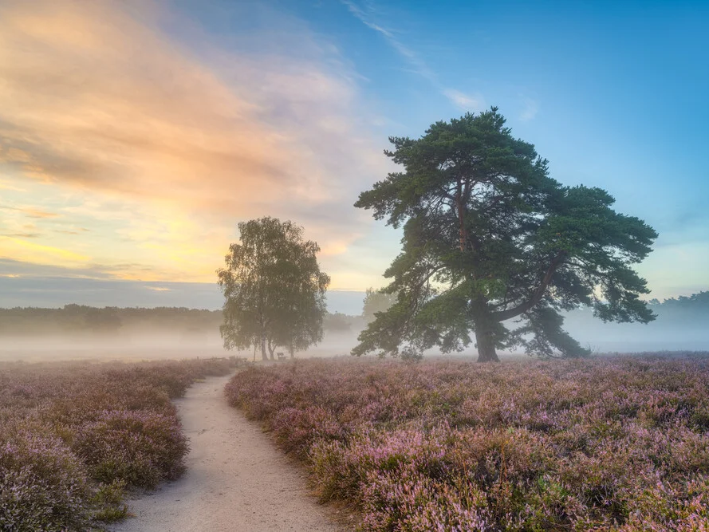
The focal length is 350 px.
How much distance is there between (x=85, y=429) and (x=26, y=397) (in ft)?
24.3

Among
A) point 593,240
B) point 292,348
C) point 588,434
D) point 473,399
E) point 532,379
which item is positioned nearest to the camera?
point 588,434

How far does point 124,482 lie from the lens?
20.2ft

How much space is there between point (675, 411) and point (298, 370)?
1506 cm

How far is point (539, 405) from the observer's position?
777cm

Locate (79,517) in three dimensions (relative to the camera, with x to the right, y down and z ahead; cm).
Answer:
(-385, 351, 474)

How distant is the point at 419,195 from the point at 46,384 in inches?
798

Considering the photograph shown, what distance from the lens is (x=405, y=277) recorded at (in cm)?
2199

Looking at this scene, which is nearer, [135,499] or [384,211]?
[135,499]

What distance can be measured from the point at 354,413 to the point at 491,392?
357cm

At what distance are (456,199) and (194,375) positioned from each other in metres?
20.7

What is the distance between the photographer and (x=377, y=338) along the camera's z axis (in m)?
21.3

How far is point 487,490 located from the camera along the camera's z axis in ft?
14.6

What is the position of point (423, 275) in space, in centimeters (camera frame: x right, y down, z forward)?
(448, 61, 2250)

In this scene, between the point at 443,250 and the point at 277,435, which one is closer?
the point at 277,435

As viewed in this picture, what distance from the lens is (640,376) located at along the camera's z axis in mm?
9780

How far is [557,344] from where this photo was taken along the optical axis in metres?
23.6

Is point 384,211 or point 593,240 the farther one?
point 384,211

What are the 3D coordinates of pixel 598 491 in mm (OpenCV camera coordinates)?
(2984, 2761, 4298)

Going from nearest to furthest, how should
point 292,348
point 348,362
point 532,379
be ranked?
point 532,379, point 348,362, point 292,348

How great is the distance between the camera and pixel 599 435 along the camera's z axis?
6.06 meters

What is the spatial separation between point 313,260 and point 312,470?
120ft

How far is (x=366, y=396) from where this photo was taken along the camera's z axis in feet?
33.4
